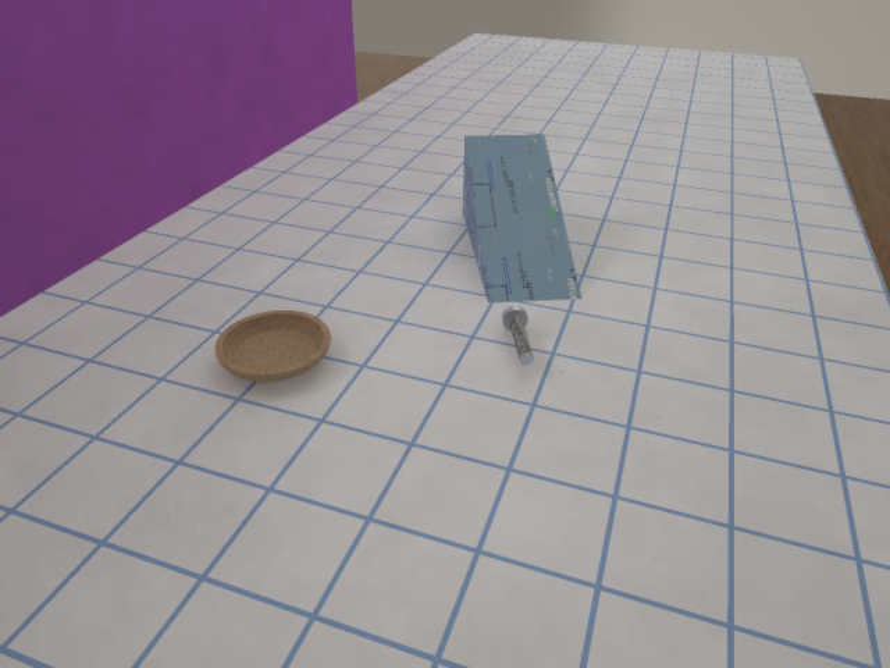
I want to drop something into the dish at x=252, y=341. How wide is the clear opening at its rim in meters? 0.055 metres
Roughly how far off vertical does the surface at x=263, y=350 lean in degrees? 90 degrees
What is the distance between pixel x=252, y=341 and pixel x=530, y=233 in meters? 0.198 metres
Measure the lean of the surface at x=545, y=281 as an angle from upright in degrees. 66 degrees
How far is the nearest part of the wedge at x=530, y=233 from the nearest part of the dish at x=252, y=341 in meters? 0.105 metres
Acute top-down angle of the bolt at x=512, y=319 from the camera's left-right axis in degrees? 86 degrees
